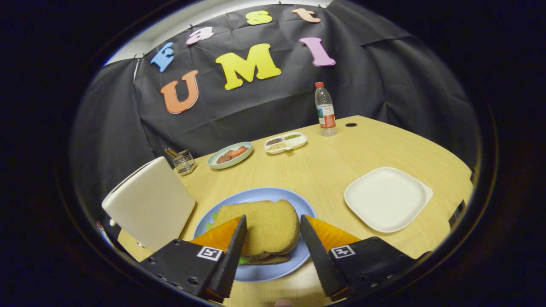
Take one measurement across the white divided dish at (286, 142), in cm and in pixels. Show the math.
True span ≈ 17.0 cm
Opposite edges: (264, 149), (305, 136)
Apparent span = √((305 − 264)² + (149 − 136)²) = 43 px
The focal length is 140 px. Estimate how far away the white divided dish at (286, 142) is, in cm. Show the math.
Depth = focal length × true span / apparent span = 140 × 17.0 / 43 = 55.3 cm
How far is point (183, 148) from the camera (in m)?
0.79
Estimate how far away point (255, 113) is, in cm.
77.8
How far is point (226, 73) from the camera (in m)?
0.66
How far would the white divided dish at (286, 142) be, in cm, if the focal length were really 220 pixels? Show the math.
Depth = focal length × true span / apparent span = 220 × 17.0 / 43 = 87.0 cm
